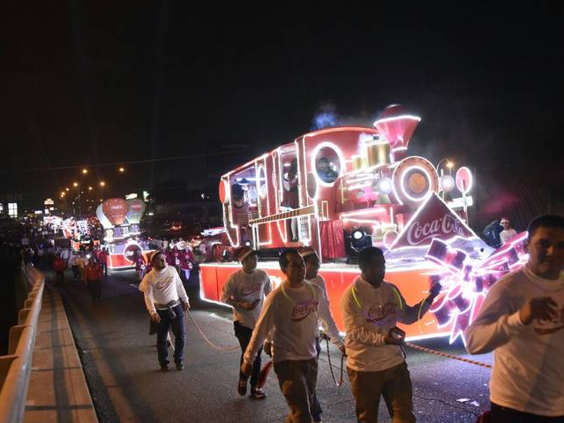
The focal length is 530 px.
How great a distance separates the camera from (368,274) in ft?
12.8

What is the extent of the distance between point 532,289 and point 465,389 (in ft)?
11.5

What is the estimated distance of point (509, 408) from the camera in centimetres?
258

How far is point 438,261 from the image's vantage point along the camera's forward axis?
6.90 metres

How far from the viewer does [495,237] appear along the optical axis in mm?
12067

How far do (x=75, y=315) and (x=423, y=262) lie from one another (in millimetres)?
10253

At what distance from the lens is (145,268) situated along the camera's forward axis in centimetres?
2257

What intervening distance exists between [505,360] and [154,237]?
39.7 metres

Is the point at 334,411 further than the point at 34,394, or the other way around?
the point at 34,394

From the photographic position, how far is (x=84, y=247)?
3938 centimetres

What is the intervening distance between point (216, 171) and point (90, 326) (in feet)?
145

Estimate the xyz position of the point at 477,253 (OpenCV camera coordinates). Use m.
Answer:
(2.80, 0.61, 7.67)

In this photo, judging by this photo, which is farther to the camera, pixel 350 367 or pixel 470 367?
pixel 470 367

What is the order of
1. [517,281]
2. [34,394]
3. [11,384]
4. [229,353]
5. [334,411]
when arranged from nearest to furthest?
1. [517,281]
2. [11,384]
3. [334,411]
4. [34,394]
5. [229,353]

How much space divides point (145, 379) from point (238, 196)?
29.9ft

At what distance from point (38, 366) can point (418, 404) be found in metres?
5.49

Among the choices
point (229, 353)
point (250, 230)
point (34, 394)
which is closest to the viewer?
point (34, 394)

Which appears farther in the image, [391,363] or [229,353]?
[229,353]

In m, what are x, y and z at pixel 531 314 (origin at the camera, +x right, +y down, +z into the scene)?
(1.08, 0.45, 2.31)

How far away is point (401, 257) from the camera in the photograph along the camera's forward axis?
786 centimetres

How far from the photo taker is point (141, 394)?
21.2ft

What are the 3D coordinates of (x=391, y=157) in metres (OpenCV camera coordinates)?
(2.06, -1.01, 10.05)

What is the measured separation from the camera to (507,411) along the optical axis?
102 inches
